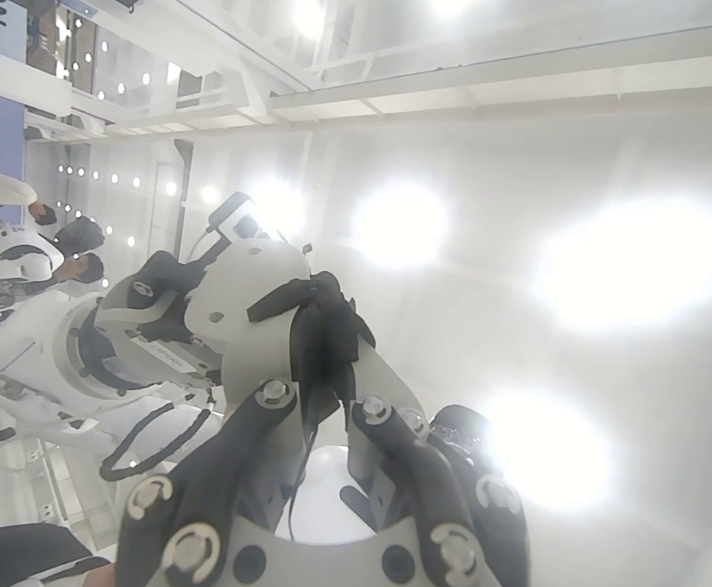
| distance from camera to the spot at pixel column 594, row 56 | 1787 millimeters |
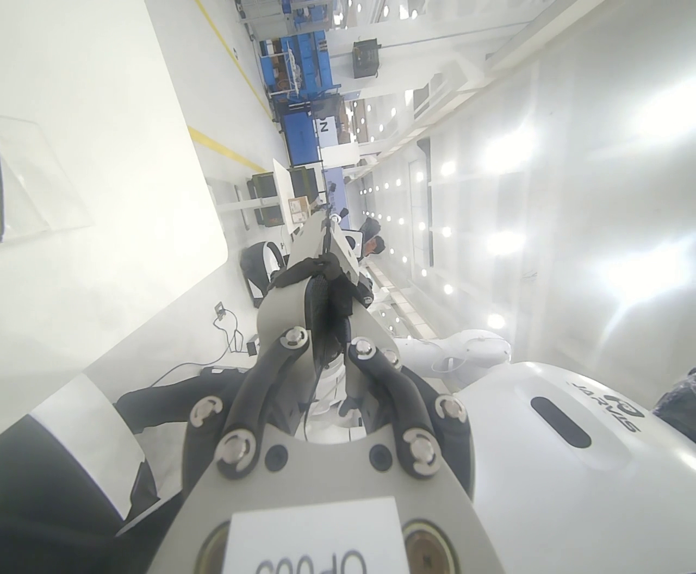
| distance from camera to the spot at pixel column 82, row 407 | 538 millimeters |
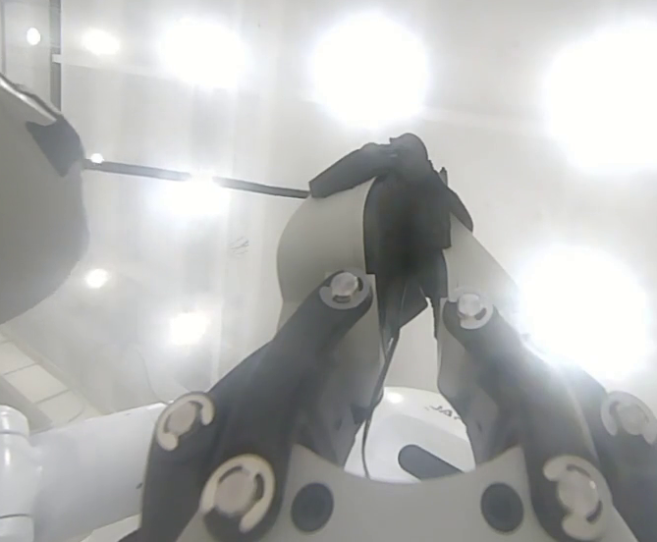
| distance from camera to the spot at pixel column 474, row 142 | 2567 millimeters |
